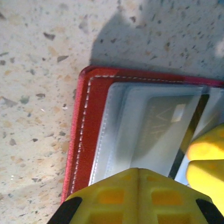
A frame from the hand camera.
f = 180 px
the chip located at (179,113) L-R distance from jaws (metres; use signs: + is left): -0.024
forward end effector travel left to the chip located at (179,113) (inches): 1.2
